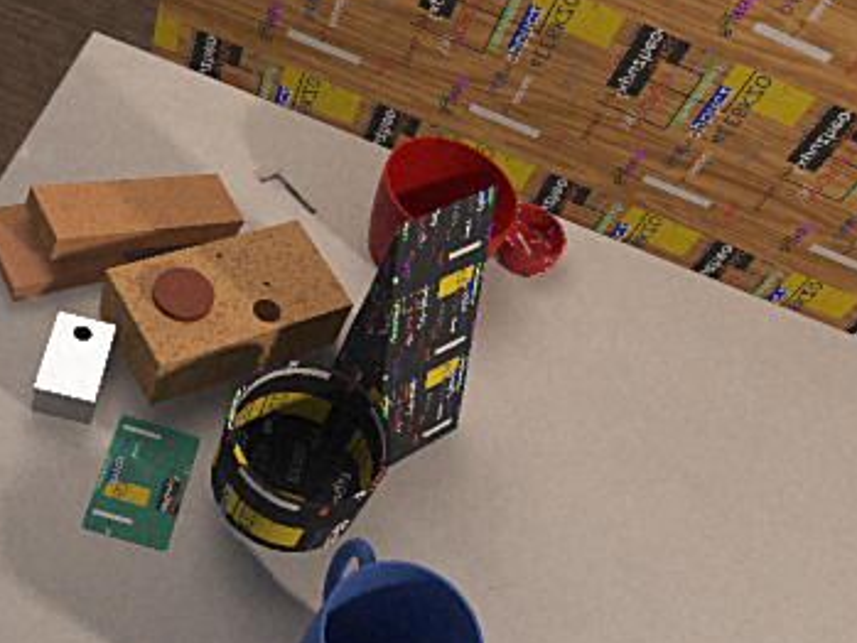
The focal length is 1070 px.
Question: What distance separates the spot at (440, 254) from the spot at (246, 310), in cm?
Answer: Approximately 14.7 cm

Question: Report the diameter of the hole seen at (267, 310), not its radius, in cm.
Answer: Approximately 2.0 cm

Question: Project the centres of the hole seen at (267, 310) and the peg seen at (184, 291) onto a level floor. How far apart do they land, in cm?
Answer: Approximately 5.7 cm

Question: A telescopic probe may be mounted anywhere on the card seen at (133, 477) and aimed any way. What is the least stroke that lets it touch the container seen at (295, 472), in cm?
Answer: Approximately 1.1 cm

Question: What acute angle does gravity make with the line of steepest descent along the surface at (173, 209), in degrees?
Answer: Approximately 81 deg

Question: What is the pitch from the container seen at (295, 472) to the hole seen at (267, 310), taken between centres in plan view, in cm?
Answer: Approximately 10.6 cm

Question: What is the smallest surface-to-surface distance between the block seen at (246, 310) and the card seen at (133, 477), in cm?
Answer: Approximately 1.3 cm

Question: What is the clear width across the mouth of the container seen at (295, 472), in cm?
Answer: Approximately 9.7 cm

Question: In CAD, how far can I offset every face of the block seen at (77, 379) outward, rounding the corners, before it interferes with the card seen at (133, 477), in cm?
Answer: Approximately 1.6 cm

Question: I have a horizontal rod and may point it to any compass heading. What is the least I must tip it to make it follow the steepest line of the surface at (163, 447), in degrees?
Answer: Approximately 0 deg

